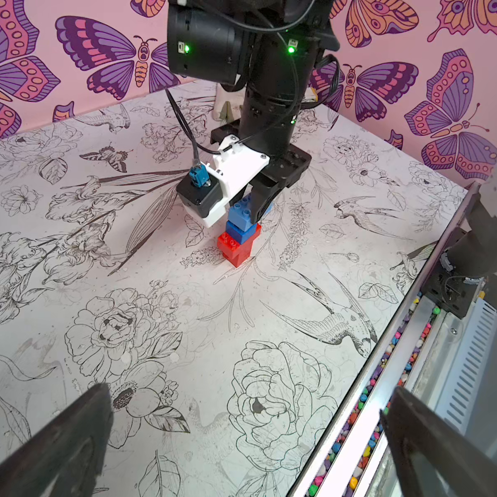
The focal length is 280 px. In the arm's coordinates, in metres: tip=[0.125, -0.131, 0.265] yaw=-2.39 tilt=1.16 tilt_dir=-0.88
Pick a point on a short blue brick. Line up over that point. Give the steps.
Short blue brick: at (239, 235)
Where the gripper would land: (216, 459)
Gap right in the picture: about 0.010 m
Gap up in the picture: about 0.232 m
Picture right, in the arm's axes = (cos(yaw), sin(yaw)) = (cos(-2.39), sin(-2.39)) = (-0.731, -0.683)
Picture up, in the arm's axes = (-sin(yaw), cos(yaw)) = (0.683, -0.731)
Move = gap right * picture right + gap up * picture up = 0.010 * (-0.731, -0.683) + 0.232 * (0.683, -0.731) = (0.151, -0.176) m
New position = tip + move = (0.125, -0.131) + (0.151, -0.176) = (0.276, -0.307) m
Distance to move = sqrt(0.151^2 + (-0.176)^2) = 0.232 m
Lined up before moving (within 0.02 m)? 0.232 >= 0.02, so no
